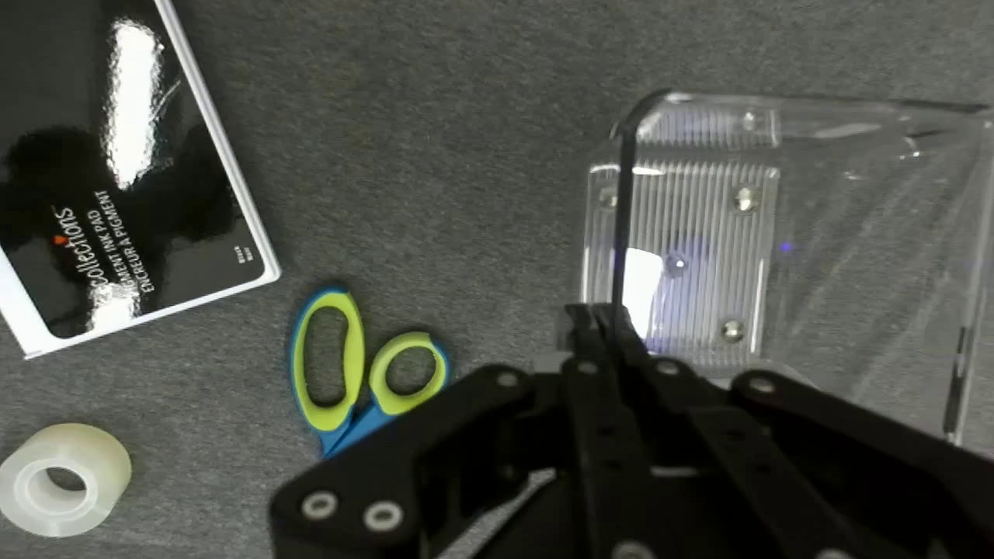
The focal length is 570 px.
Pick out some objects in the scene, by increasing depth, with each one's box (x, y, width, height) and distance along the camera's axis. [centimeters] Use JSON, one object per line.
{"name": "clear tape roll", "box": [0, 424, 132, 113], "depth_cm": 28.1}
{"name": "blue green scissors", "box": [290, 287, 160, 172], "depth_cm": 30.4}

